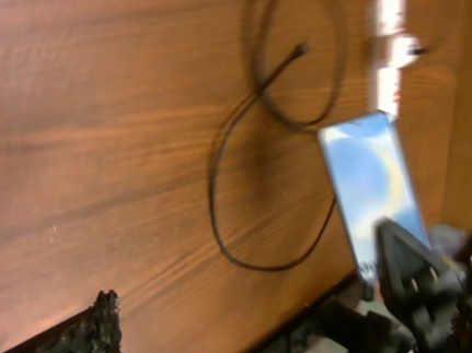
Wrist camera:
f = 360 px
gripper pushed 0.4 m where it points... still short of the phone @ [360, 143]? No.
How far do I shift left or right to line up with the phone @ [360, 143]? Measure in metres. 0.068 m right.
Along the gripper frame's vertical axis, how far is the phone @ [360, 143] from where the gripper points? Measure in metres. 0.033 m down.
